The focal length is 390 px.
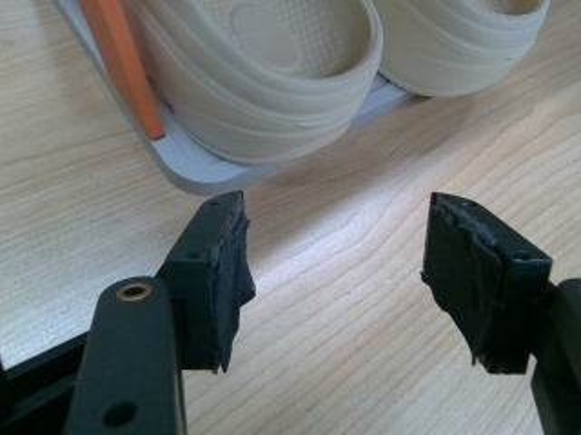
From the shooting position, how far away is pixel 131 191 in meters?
0.17

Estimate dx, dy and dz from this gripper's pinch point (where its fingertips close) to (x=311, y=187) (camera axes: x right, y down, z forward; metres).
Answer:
(-0.002, -0.021, 0.078)

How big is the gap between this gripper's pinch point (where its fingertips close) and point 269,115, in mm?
56

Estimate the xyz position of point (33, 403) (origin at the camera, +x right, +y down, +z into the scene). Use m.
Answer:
(-0.040, 0.029, 0.062)

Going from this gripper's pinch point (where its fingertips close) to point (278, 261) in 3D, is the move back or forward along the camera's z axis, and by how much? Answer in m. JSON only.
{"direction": "forward", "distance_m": 0.059}

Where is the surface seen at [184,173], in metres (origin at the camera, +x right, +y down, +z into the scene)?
(-0.044, -0.019, 0.165)

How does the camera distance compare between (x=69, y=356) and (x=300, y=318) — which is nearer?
(x=69, y=356)

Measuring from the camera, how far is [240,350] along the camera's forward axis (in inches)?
6.01

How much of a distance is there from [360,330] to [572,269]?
0.13 metres

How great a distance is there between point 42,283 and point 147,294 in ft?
0.33

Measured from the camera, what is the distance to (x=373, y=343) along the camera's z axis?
166mm

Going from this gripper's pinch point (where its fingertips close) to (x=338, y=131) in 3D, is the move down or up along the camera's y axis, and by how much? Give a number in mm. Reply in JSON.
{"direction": "up", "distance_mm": 43}

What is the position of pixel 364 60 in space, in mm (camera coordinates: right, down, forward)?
(27, -59, 146)

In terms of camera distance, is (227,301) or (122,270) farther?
(122,270)

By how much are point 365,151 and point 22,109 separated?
161 mm

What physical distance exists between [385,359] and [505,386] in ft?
0.19

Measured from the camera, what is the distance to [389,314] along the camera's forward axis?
173mm

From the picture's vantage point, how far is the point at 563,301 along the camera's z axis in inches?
2.64

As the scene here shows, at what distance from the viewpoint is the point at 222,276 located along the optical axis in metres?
0.08

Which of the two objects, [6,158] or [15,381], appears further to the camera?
[6,158]

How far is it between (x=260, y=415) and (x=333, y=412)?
0.093 ft

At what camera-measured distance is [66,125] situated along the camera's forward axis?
0.17 meters

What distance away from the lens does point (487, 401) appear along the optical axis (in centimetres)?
16.8

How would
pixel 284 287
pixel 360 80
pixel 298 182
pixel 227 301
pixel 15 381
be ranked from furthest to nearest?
pixel 298 182 → pixel 284 287 → pixel 360 80 → pixel 227 301 → pixel 15 381

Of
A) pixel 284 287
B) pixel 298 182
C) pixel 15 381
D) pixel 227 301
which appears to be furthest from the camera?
pixel 298 182

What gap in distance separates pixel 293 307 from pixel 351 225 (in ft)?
0.16

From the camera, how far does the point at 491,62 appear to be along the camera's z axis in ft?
0.62
